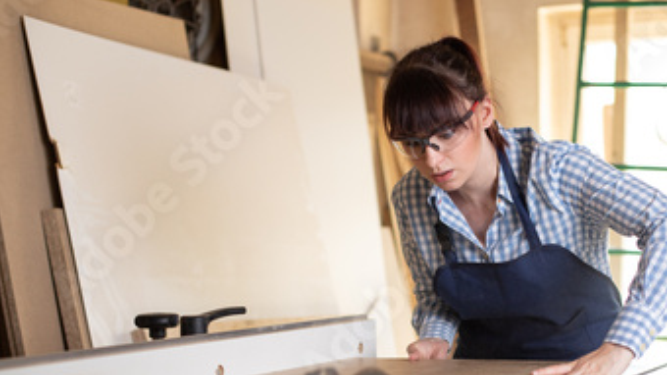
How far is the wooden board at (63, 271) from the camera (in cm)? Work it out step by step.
Endpoints: (51, 207), (79, 350)
True span ≈ 32.7 cm
Span in the image = sqrt((79 - 51)^2 + (350 - 207)^2) = 146 px
Focal length ≈ 1010 px
Depth = focal length * true span / span in the image = 1010 * 32.7 / 146 = 226.2 cm
